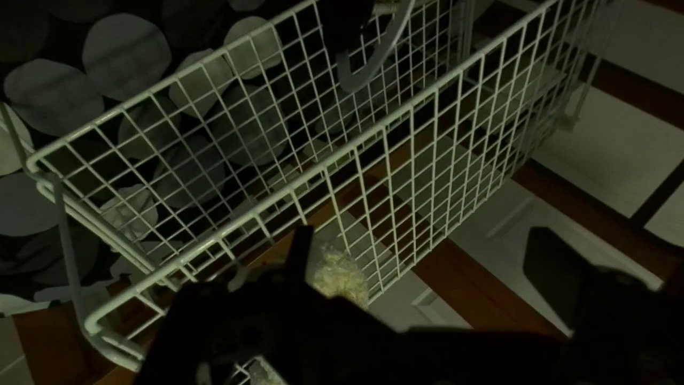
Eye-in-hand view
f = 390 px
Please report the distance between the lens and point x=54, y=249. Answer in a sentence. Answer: The depth is 56.1 cm.
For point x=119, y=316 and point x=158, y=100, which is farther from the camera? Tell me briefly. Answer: Looks like point x=119, y=316.
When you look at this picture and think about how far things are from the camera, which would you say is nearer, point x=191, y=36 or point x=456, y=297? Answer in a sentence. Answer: Point x=191, y=36 is closer.
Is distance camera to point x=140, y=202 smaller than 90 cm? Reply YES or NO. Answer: YES
